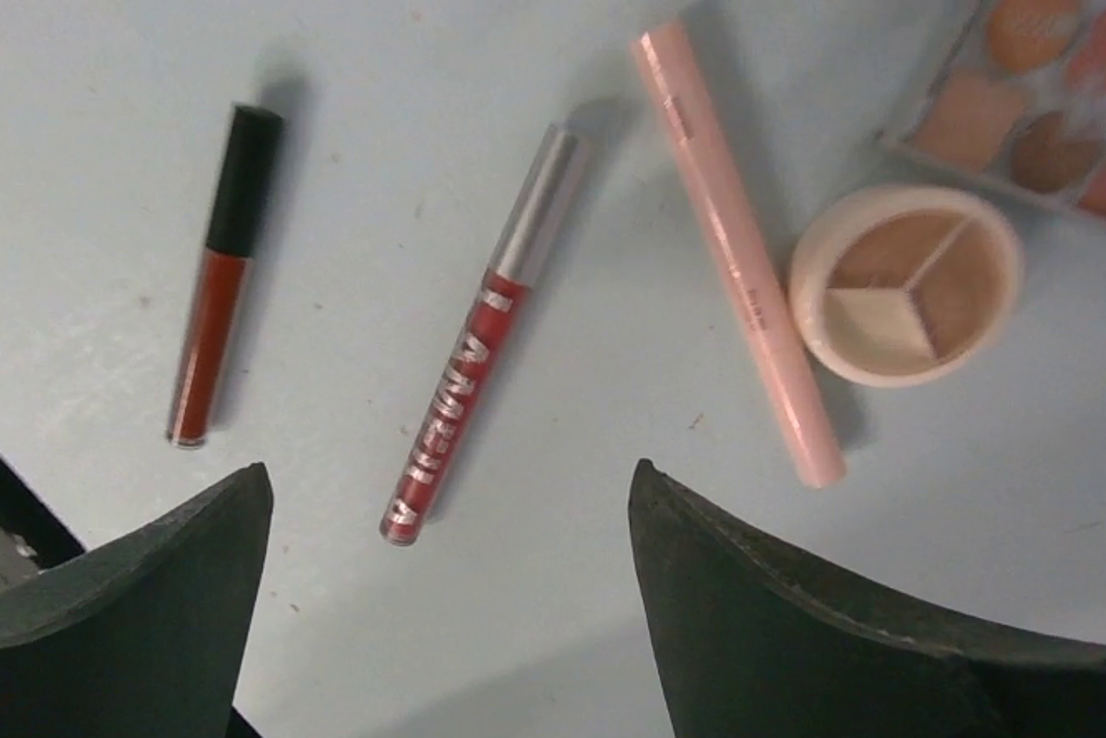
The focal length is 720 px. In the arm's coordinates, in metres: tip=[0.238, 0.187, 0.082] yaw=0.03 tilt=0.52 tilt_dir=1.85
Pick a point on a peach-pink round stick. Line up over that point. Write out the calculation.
Peach-pink round stick: pixel (667, 59)
Spot straight below the gripper: (475, 383)
Gap right in the picture ~ 0.044 m
Gap up in the picture ~ 0.083 m
Picture right, in the arm's axes = (cos(yaw), sin(yaw)) = (cos(0.03), sin(0.03)) = (1.000, 0.030)
Picture up, in the arm's axes = (-sin(yaw), cos(yaw)) = (-0.030, 1.000)
Move = gap right * picture right + gap up * picture up = 0.044 * (1.000, 0.030) + 0.083 * (-0.030, 1.000) = (0.042, 0.084) m
Target = tip + move = (0.238, 0.187) + (0.042, 0.084) = (0.280, 0.271) m
Distance to move = sqrt(0.042**2 + 0.084**2) = 0.094 m
Lined up to begin with (within 0.02 m)? 0.094 >= 0.02, so no
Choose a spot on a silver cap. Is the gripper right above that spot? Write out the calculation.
Silver cap: pixel (563, 154)
Spot straight below the gripper: (475, 383)
Gap right in the picture ~ 0.021 m
Gap up in the picture ~ 0.061 m
Picture right, in the arm's axes = (cos(yaw), sin(yaw)) = (cos(0.03), sin(0.03)) = (1.000, 0.030)
Picture up, in the arm's axes = (-sin(yaw), cos(yaw)) = (-0.030, 1.000)
Move = gap right * picture right + gap up * picture up = 0.021 * (1.000, 0.030) + 0.061 * (-0.030, 1.000) = (0.019, 0.062) m
Target = tip + move = (0.238, 0.187) + (0.019, 0.062) = (0.257, 0.249) m
Distance to move = sqrt(0.019**2 + 0.062**2) = 0.065 m
Lined up (within 0.02 m)? 0.065 >= 0.02, so no
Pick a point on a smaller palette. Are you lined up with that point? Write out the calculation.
Smaller palette: pixel (1028, 115)
Spot straight below the gripper: (475, 383)
Gap right in the picture ~ 0.126 m
Gap up in the picture ~ 0.071 m
Picture right, in the arm's axes = (cos(yaw), sin(yaw)) = (cos(0.03), sin(0.03)) = (1.000, 0.030)
Picture up, in the arm's axes = (-sin(yaw), cos(yaw)) = (-0.030, 1.000)
Move = gap right * picture right + gap up * picture up = 0.126 * (1.000, 0.030) + 0.071 * (-0.030, 1.000) = (0.124, 0.075) m
Target = tip + move = (0.238, 0.187) + (0.124, 0.075) = (0.362, 0.262) m
Distance to move = sqrt(0.124**2 + 0.075**2) = 0.145 m
Lined up (within 0.02 m)? 0.145 >= 0.02, so no
